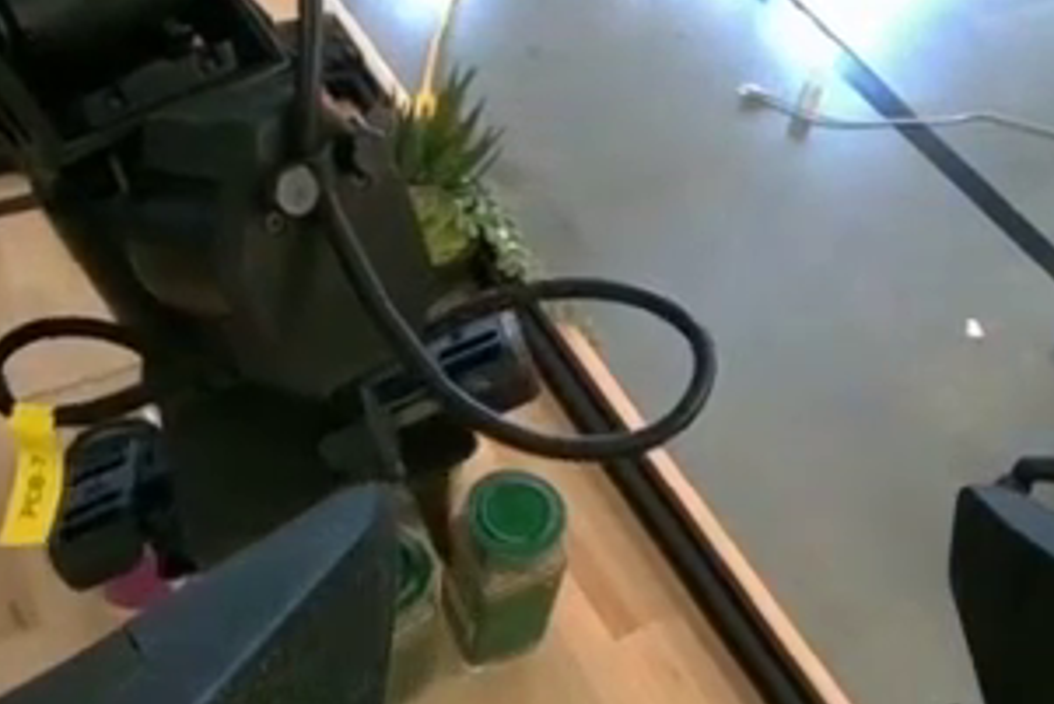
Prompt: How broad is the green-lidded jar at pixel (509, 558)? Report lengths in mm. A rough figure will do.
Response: 51 mm

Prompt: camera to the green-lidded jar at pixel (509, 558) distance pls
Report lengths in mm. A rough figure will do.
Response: 476 mm

